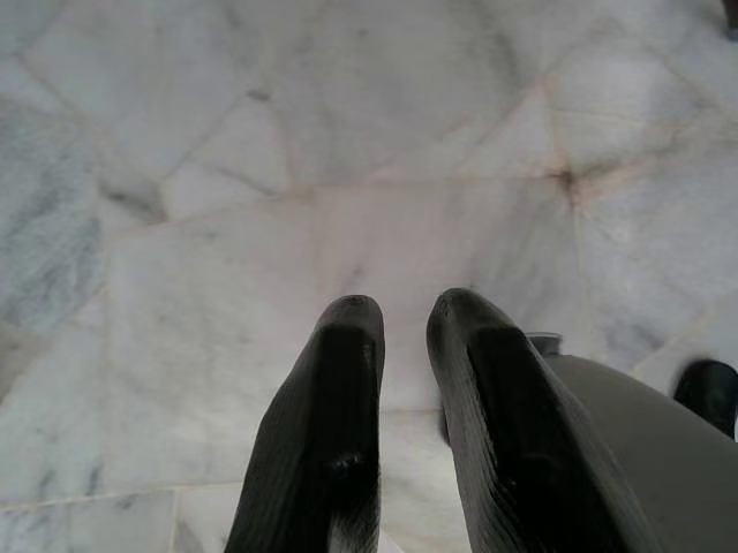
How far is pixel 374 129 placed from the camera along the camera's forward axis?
2.161 feet

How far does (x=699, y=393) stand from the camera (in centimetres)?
59.6

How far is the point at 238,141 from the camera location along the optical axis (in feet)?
2.206

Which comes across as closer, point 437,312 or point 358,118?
point 437,312

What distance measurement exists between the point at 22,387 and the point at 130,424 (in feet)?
0.549

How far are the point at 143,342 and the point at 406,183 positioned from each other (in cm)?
43.2

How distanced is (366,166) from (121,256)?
1.224 feet

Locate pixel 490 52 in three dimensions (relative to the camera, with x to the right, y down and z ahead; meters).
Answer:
(0.166, -0.314, 0.659)

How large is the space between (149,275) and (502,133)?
0.535 m

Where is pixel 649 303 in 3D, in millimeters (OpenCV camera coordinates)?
(366, 37, 620)

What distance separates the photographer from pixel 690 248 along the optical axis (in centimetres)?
62.5

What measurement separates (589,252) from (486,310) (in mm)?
613

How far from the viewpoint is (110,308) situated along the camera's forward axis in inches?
26.44

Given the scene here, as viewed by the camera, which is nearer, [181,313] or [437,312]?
[437,312]

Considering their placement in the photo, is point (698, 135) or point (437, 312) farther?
point (698, 135)

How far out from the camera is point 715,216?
0.628m

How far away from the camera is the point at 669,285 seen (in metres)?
0.621

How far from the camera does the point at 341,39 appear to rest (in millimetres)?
670

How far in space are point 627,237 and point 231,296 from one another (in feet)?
1.796

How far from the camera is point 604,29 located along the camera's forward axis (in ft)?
2.147

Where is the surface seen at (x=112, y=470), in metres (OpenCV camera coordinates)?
(-0.361, 0.271, 0.652)
